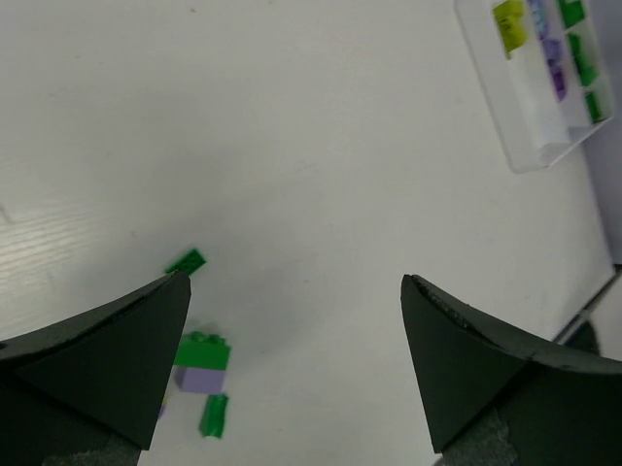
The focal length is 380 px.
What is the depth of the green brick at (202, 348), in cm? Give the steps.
True span ≈ 2.4 cm
Edges: (201, 367), (204, 335)
Span in pixels = sqrt((204 - 201)^2 + (367 - 335)^2) = 32 px
Depth = focal length * true span / span in pixels = 380 * 2.4 / 32 = 28.5 cm
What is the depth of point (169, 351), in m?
0.131
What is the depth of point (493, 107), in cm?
53.5
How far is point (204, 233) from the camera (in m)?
0.331
